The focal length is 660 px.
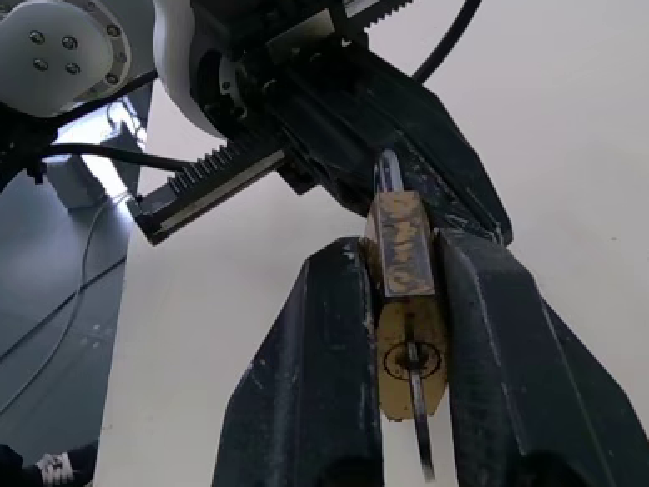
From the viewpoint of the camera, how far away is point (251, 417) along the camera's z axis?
68 millimetres

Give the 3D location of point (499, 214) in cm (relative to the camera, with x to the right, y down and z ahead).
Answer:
(3.6, -0.6, 13.4)

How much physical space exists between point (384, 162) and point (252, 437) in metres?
0.071

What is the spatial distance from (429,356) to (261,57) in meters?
0.103

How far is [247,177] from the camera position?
17.6cm

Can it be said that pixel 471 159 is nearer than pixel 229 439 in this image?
No

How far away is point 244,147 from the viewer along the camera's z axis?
0.575 ft

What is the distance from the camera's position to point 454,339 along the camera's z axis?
8.3 cm

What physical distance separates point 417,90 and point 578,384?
0.113 m

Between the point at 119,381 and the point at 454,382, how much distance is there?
255 millimetres

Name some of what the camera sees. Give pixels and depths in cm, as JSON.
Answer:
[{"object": "padlock", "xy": [404, 294], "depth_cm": 8.5}, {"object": "key", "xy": [424, 426], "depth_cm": 8.9}]

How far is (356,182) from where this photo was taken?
0.489 ft

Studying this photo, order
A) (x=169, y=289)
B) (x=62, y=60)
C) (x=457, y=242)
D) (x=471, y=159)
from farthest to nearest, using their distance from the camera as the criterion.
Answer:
(x=169, y=289) → (x=62, y=60) → (x=471, y=159) → (x=457, y=242)

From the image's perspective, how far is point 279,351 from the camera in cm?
7.3

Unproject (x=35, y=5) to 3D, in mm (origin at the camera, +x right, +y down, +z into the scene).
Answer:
(-102, -84, 227)

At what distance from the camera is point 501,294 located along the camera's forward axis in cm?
7.5

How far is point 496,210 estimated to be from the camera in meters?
0.135

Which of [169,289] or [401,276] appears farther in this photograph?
[169,289]
